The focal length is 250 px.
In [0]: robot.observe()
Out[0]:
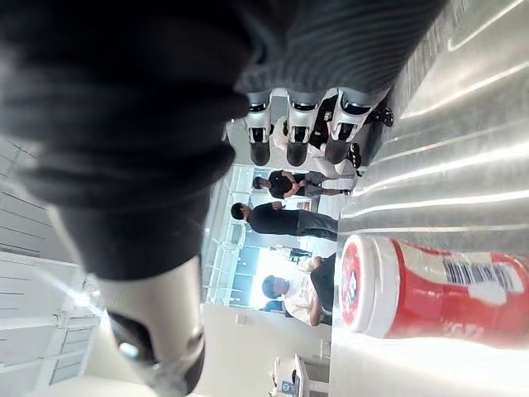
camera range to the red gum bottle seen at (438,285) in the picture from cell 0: 0.118 metres.
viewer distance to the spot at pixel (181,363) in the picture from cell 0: 0.080 metres.
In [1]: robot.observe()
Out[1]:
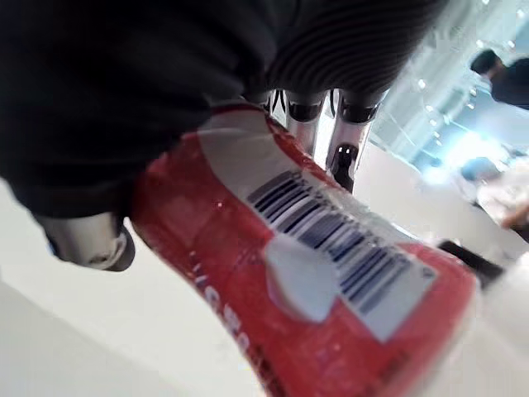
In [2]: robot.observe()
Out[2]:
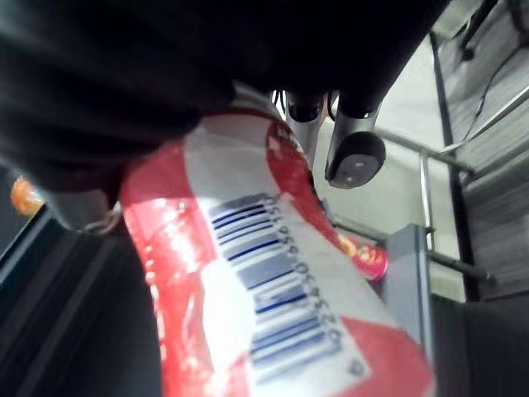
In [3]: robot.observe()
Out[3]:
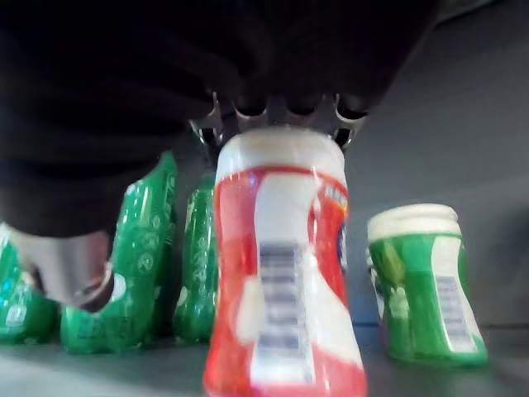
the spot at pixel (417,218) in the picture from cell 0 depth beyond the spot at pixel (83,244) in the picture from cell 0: 0.217 metres.
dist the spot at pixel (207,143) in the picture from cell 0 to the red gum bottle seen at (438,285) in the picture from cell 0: 0.126 metres.
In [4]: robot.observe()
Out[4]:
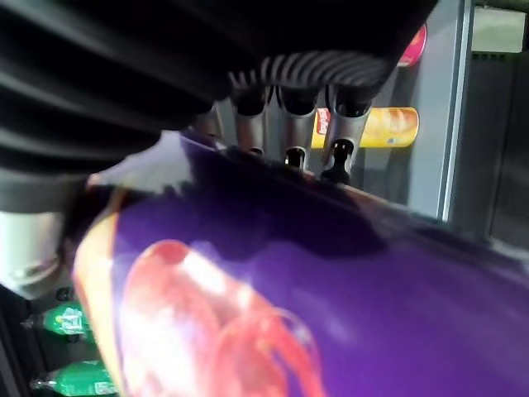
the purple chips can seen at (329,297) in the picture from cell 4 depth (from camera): 0.053 metres.
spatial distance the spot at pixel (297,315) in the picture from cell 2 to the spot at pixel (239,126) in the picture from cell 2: 0.055 metres.
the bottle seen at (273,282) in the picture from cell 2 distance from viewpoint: 0.057 metres.
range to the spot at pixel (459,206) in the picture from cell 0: 0.210 metres.
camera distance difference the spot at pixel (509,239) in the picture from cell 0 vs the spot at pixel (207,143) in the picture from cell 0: 0.099 metres.
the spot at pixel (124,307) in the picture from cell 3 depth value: 0.194 metres.
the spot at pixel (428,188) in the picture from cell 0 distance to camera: 0.259 metres.
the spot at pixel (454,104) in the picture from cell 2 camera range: 1.031 metres.
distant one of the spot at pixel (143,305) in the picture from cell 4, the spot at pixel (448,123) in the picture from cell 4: The spot at pixel (448,123) in the picture from cell 4.
